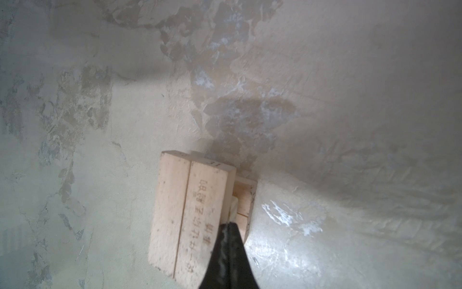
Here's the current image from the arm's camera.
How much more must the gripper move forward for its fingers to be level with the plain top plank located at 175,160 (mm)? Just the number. 26
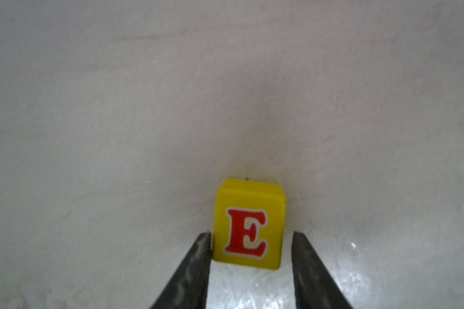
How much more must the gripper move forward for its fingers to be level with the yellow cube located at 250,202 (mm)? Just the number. 7
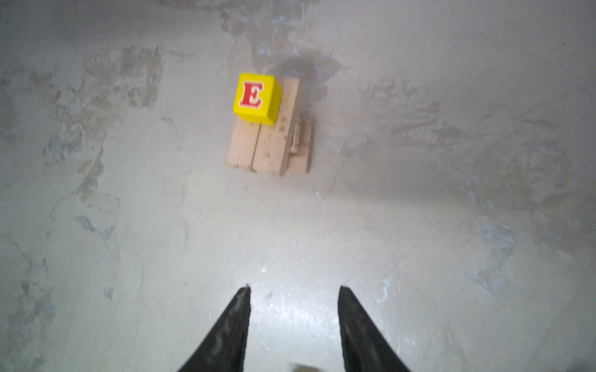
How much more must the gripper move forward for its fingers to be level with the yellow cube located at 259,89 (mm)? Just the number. 104
